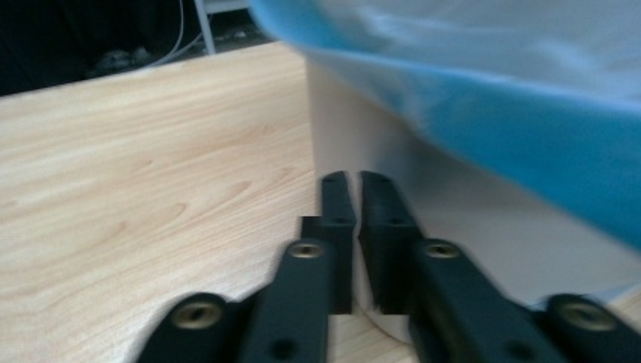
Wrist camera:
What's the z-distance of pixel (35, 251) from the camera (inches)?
8.5 inches

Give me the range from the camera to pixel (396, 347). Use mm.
177 millimeters

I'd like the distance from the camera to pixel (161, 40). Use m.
1.670 meters

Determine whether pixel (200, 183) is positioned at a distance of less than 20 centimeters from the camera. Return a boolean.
False

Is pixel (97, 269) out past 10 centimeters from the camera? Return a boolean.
True

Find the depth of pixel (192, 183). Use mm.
260 millimeters

